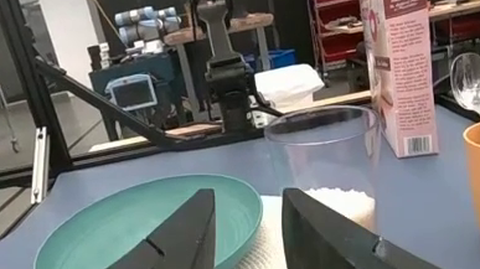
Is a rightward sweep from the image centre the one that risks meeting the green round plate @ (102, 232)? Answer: no
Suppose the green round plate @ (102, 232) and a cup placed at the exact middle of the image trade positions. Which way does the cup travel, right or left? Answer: left
